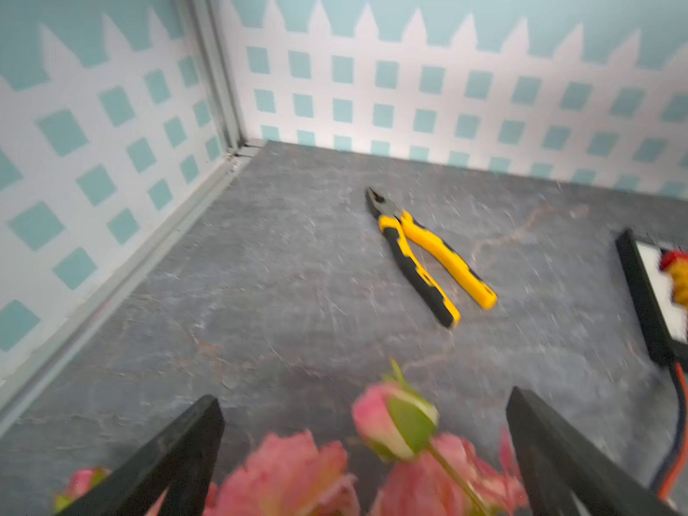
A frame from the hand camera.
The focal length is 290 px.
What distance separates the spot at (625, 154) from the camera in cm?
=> 36.6
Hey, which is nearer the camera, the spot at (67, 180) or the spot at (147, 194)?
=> spot at (67, 180)
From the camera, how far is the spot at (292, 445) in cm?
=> 13.5
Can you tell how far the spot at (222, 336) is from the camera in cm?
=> 22.7
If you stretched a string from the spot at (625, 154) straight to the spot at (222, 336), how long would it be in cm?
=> 53.3
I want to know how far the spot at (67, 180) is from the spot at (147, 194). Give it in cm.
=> 8.4
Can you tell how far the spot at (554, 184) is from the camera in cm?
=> 36.5
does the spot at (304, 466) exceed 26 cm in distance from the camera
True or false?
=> False.
